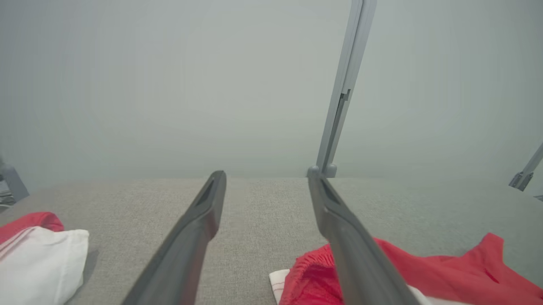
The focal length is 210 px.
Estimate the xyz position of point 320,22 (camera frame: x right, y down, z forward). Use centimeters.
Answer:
(12.0, -35.7, 53.4)

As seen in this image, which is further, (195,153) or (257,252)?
(195,153)

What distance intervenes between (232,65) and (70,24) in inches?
14.91

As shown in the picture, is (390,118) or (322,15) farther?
(390,118)

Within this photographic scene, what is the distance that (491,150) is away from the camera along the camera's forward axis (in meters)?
0.832

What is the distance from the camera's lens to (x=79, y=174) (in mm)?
616

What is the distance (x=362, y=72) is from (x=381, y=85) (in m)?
0.079

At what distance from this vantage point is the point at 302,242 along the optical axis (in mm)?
264

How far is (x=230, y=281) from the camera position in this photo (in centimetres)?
21.1

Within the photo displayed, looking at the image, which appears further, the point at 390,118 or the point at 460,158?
the point at 460,158

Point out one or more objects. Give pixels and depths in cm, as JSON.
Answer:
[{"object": "garment", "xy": [445, 275], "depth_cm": 17.3}]

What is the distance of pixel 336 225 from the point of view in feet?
0.245

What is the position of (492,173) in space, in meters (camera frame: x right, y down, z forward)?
(0.988, 0.063, 0.902)

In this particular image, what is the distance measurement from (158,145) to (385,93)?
0.723 m

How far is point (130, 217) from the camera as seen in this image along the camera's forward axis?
281mm

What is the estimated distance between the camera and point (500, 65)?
656 millimetres

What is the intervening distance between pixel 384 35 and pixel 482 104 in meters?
0.487

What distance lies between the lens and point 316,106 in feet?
2.107
